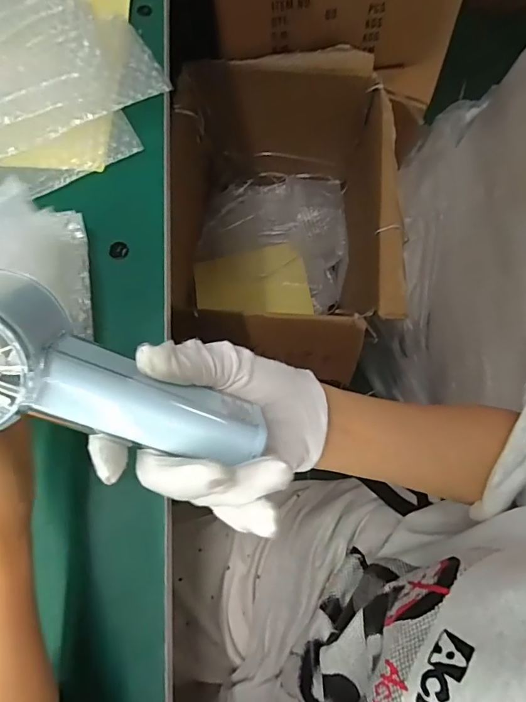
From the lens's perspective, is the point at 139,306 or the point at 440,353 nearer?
the point at 139,306

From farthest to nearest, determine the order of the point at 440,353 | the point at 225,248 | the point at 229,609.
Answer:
the point at 225,248 > the point at 440,353 > the point at 229,609

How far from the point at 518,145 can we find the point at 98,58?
27.43 inches

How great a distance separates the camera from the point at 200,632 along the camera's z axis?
16.78 inches

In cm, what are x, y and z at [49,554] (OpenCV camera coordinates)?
(-14.0, 13.4, 29.6)

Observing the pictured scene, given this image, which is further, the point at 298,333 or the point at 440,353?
the point at 440,353

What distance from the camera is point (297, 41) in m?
0.783

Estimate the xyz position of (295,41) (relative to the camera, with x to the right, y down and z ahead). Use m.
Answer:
(0.057, -0.539, 0.783)

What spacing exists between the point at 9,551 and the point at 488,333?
74.1 centimetres

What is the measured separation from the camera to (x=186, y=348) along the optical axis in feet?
0.691

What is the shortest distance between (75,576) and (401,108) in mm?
851

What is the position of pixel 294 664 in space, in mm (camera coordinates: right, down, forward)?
(28, 272, 390)

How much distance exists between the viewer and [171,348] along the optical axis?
201 millimetres

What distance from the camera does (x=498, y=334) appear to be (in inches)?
28.69

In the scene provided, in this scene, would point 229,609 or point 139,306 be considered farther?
point 229,609

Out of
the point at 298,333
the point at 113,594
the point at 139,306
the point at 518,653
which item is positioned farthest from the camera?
the point at 298,333

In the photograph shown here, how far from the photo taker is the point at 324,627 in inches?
15.11

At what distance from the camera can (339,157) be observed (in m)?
1.009

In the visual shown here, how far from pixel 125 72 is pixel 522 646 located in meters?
0.454

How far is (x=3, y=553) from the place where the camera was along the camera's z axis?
8.91 inches

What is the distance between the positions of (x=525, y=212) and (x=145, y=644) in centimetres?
75.5

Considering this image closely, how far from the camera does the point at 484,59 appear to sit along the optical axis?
1.393 meters

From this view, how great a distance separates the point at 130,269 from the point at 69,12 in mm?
215
